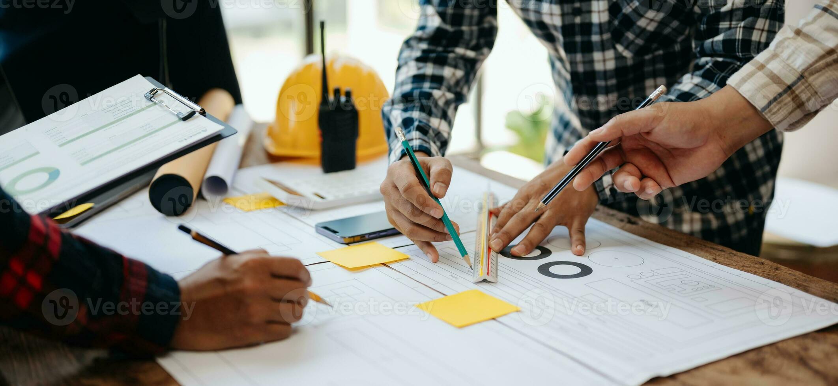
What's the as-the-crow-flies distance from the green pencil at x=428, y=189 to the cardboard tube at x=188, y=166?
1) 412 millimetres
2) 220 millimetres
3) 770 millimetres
1
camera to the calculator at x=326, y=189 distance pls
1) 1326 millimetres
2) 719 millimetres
1
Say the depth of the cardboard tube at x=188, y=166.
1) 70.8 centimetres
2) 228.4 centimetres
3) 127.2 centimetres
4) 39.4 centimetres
3
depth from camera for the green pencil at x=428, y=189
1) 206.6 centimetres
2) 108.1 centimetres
2
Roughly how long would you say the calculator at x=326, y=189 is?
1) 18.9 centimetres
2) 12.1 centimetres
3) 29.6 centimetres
1
